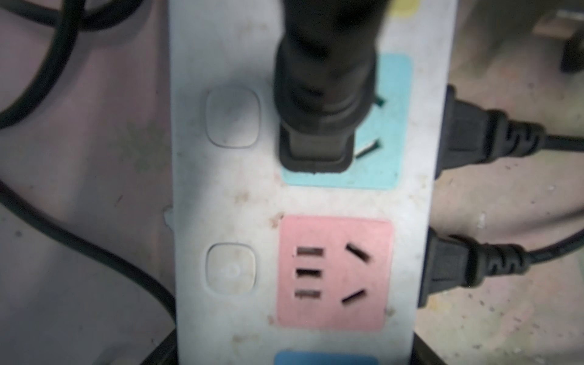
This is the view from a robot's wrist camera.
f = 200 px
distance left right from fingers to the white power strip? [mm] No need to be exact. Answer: 1 mm to the right or so.
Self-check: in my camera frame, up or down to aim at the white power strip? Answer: Up from the camera's view.
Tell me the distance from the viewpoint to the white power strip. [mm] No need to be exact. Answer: It's roughly 60 mm from the lens.
